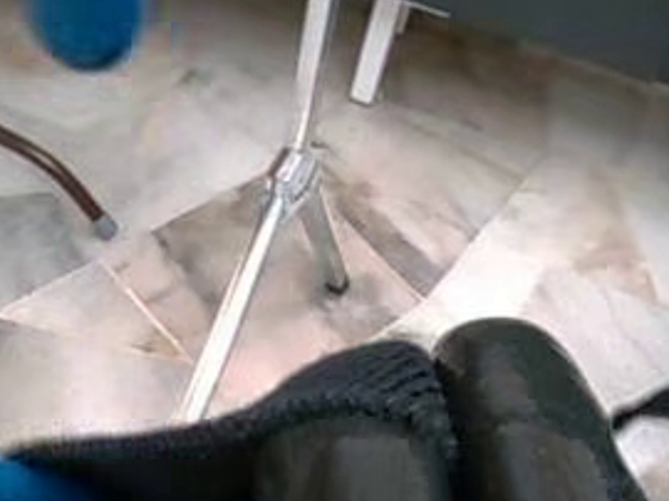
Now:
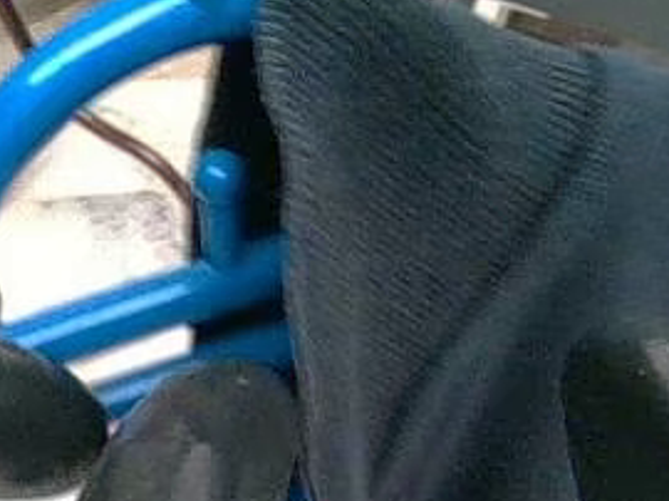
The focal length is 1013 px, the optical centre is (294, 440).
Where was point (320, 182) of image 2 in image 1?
moved
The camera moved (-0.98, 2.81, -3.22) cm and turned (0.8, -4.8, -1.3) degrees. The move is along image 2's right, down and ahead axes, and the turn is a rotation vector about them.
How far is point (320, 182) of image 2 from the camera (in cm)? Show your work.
In image 1: it moved, so can't triangulate
Estimated depth ≈ 10.2 cm
